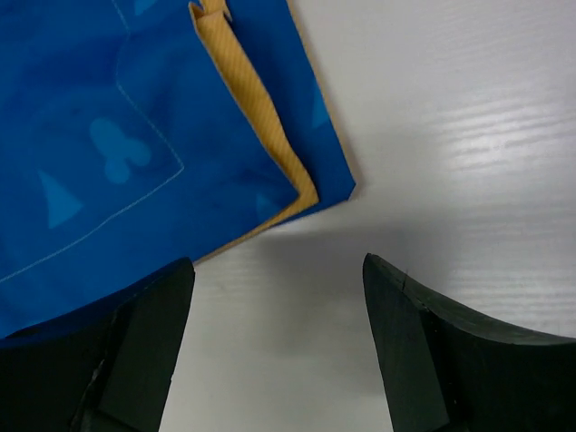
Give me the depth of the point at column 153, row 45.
approximately 6.6 in

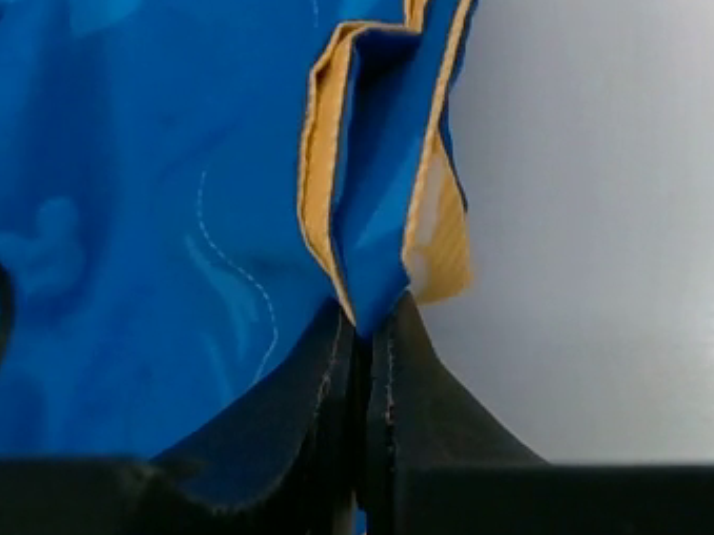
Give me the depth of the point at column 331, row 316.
approximately 5.1 in

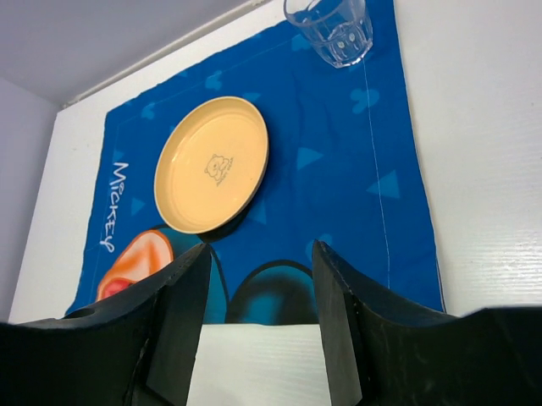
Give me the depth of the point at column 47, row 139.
approximately 32.7 in

